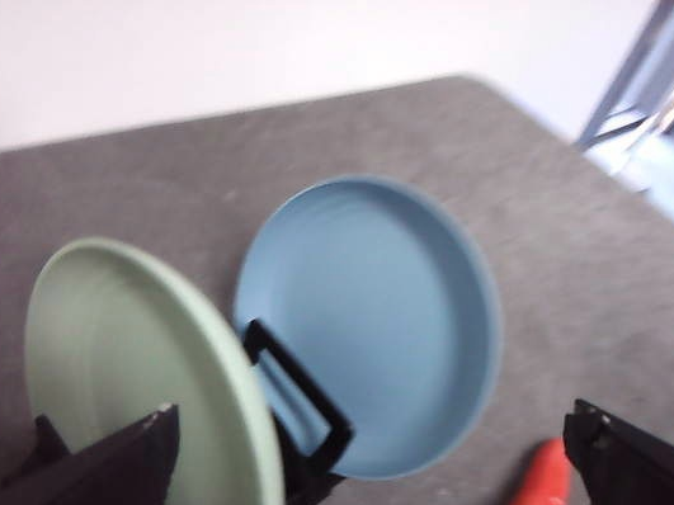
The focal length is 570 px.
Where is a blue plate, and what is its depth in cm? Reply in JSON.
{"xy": [368, 282], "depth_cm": 39.5}
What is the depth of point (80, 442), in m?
0.332
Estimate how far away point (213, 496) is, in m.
0.275
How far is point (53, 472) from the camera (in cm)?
8.1
